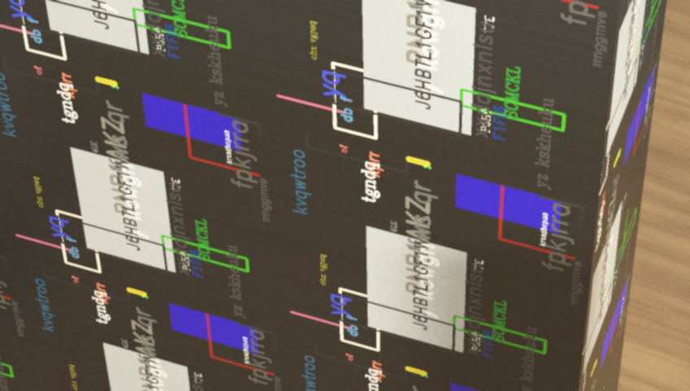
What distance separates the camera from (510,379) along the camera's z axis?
19.73 inches

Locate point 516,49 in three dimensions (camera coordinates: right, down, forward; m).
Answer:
(0.034, -0.029, 0.422)

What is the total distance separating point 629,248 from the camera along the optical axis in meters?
0.520

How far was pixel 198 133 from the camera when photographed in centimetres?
47.7

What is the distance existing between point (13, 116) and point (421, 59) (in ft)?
0.371

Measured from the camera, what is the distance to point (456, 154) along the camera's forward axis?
45.1 cm

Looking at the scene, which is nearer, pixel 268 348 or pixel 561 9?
pixel 561 9

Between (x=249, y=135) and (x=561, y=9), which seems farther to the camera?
(x=249, y=135)

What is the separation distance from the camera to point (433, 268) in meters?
0.482

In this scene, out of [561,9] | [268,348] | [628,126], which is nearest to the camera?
[561,9]

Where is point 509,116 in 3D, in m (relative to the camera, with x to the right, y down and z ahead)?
(0.034, -0.016, 0.437)

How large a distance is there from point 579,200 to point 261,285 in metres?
0.096

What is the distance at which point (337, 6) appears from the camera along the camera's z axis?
1.417 feet

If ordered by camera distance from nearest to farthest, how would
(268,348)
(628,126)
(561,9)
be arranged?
(561,9) < (628,126) < (268,348)

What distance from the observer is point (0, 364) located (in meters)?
0.579

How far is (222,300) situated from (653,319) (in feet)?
0.712

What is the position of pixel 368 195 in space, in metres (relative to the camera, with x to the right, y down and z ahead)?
(0.005, 0.000, 0.471)

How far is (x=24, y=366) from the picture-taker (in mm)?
575

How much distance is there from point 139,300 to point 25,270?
0.032 meters

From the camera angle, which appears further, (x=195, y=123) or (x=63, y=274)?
(x=63, y=274)

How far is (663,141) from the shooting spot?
0.746 m

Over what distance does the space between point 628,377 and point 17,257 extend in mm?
226

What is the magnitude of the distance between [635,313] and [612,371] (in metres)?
0.144
